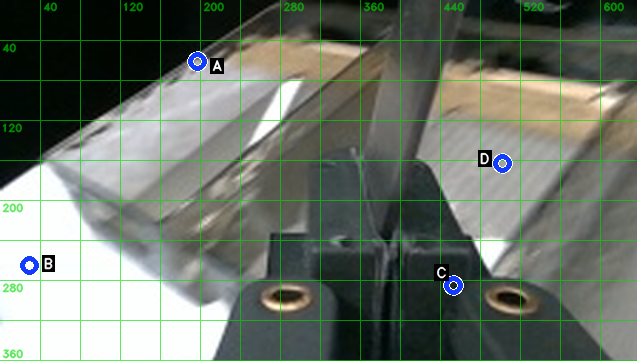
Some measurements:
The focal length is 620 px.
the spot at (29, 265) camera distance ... 47.9 cm.
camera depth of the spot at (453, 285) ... 7.8 cm.
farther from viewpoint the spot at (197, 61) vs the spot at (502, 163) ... The spot at (197, 61).
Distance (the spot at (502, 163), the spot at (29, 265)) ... 36.4 cm.
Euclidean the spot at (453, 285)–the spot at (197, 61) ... 48.2 cm.
